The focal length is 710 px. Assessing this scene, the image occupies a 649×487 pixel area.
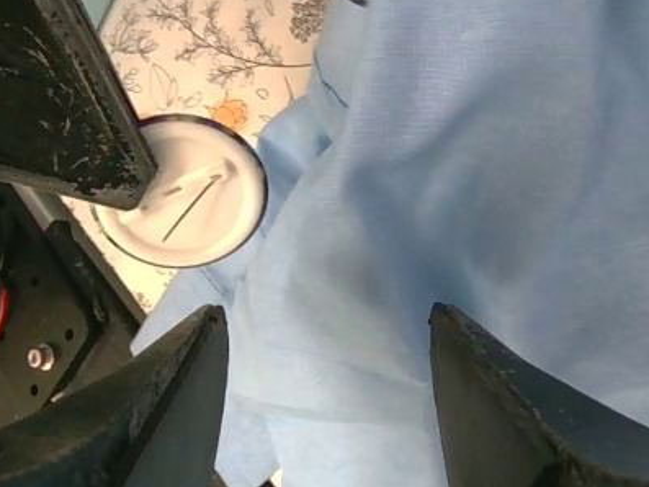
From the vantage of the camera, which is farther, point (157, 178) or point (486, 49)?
point (157, 178)

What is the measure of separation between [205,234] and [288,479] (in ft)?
0.382

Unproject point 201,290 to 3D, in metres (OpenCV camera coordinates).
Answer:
(-0.054, 0.020, 0.313)

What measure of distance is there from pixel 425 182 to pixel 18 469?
10.4 cm

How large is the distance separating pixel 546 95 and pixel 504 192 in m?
0.022

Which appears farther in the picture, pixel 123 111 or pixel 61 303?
pixel 61 303

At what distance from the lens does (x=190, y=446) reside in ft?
0.368

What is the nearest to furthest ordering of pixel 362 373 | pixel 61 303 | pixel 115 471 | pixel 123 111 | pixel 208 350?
pixel 115 471, pixel 208 350, pixel 123 111, pixel 362 373, pixel 61 303

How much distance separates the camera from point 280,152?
0.279 metres

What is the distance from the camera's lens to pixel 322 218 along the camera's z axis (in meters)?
0.152

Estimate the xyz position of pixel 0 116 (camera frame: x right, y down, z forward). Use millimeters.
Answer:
(-65, -25, 142)

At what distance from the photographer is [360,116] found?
0.140 meters

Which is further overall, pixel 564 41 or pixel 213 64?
pixel 213 64

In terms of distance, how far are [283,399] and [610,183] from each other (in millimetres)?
108

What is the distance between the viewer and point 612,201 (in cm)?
17.3

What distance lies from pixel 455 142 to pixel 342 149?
0.078 feet

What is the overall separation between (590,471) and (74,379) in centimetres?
34.1

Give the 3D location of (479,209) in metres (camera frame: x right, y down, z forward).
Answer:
(0.034, -0.007, 0.155)

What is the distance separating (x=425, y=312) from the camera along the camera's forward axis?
0.536 ft

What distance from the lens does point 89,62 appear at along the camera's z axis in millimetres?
141

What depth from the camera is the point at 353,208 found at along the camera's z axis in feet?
0.480

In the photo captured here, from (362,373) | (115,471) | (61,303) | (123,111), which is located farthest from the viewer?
(61,303)

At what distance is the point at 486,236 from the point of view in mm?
157
